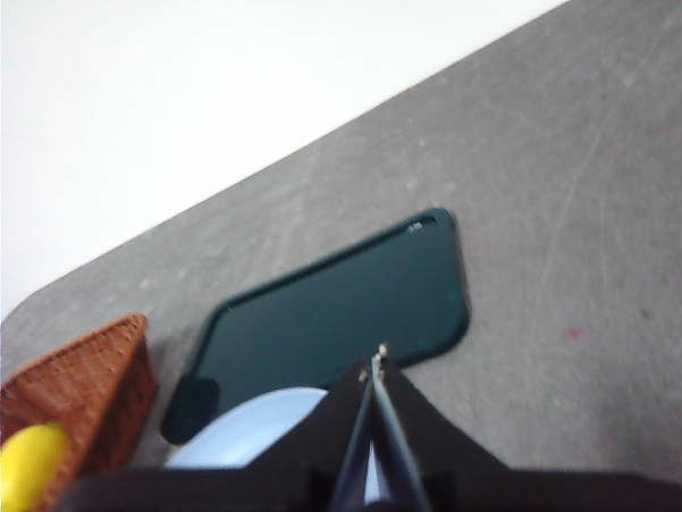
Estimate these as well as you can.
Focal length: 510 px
After going 300 millimeters forward, am I still short of the lemon at [31, 454]?
1. Yes
2. No
Answer: 2. No
Left/right offset of the lemon at [31, 454] with respect to the end effector?
1. right by 262 millimeters
2. left by 262 millimeters
Answer: 2. left by 262 millimeters
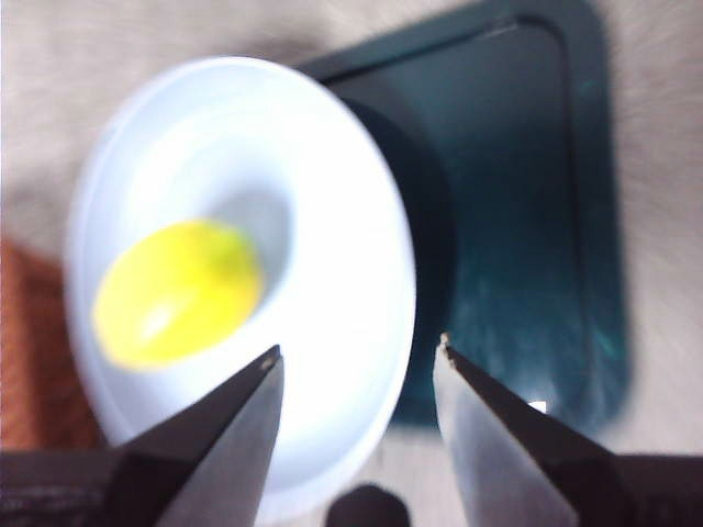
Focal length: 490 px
After going 50 millimeters forward, am I still short of the lemon at [187, 286]?
1. Yes
2. No
Answer: 1. Yes
Left/right offset of the black tray at [481, 101] with respect to the end effector?
1. right by 44 millimeters
2. left by 44 millimeters
Answer: 1. right by 44 millimeters
